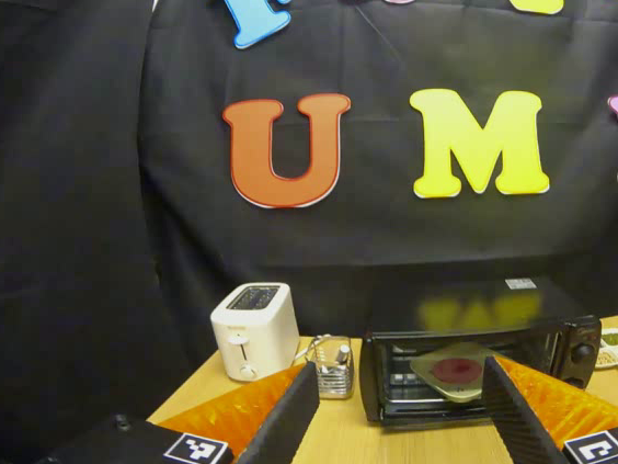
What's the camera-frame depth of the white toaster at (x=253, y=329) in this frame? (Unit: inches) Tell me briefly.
22.0in or so.
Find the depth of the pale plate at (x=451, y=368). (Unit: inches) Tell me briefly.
18.9in from the camera.
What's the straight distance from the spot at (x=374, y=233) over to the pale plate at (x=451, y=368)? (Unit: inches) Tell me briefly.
My estimate is 15.6in.
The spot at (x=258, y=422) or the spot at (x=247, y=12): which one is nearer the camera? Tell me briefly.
The spot at (x=258, y=422) is in front.
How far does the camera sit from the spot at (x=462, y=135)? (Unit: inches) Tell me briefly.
Roughly 28.6in.
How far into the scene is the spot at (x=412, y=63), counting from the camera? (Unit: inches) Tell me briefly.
Estimated at 28.9in.
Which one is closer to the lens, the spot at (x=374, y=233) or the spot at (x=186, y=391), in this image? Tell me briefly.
The spot at (x=186, y=391) is nearer.
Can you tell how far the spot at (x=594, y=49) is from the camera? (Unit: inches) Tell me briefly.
Estimated at 22.6in.
